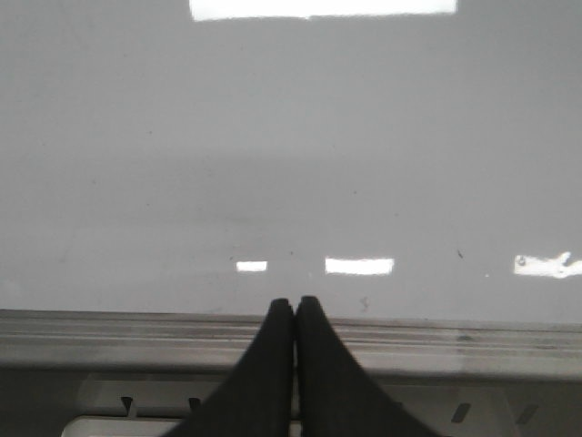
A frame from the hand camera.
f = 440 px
- lateral gap from the fingertips to the board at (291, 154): 0.1 cm left
- the board approach depth from fingertips: 6.6 cm
- tool-frame up/down offset to the board: 3.1 cm up
